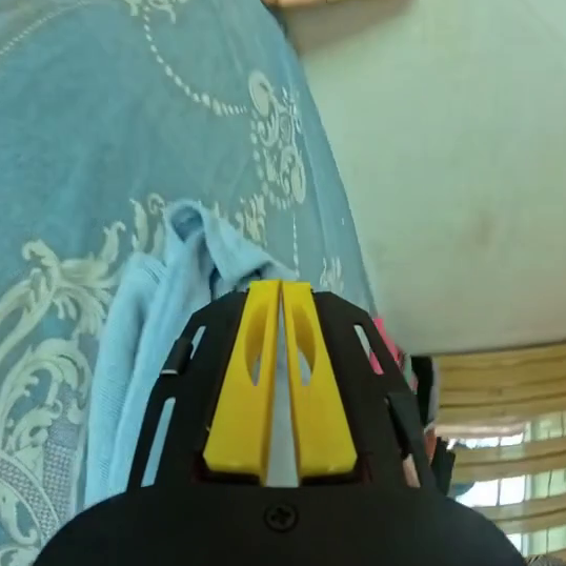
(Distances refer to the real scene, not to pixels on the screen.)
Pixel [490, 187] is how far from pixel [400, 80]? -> 0.590 m
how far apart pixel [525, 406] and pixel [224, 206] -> 2.586 m
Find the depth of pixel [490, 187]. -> 1.003 m
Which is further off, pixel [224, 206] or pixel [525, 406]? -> pixel [525, 406]
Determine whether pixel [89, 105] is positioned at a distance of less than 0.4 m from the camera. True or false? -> true
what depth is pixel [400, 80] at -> 0.770 m
